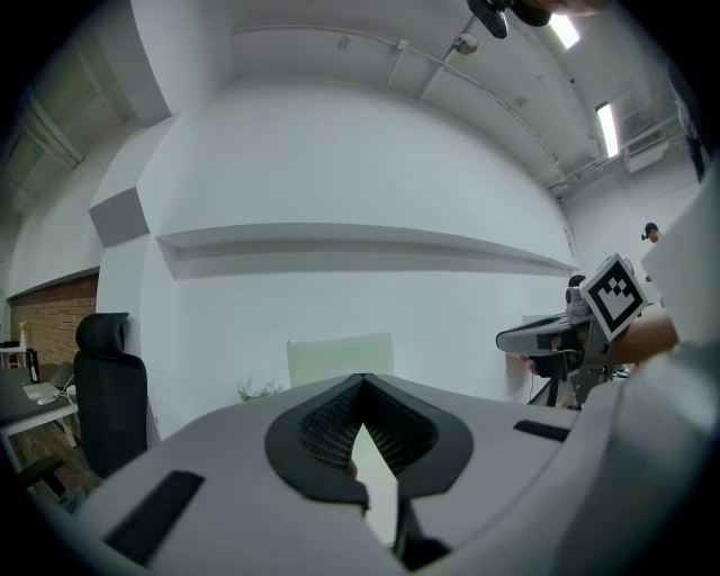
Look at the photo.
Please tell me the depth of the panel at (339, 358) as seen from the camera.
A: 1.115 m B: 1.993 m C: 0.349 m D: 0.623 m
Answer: C: 0.349 m
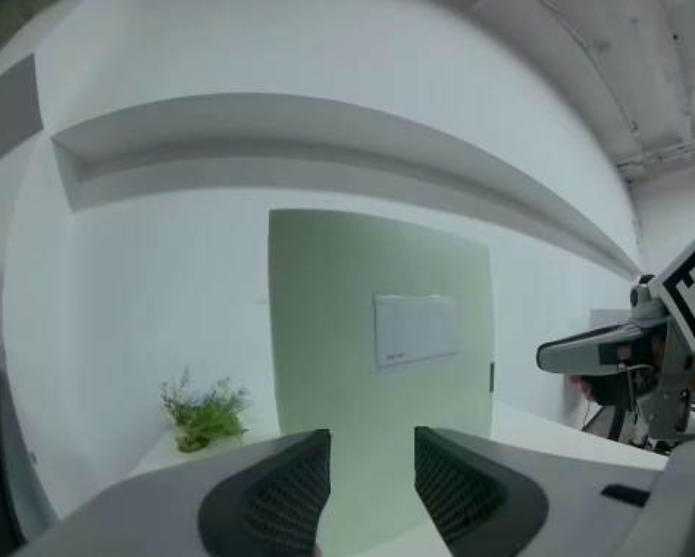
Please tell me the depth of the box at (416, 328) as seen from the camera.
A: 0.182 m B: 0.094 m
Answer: A: 0.182 m
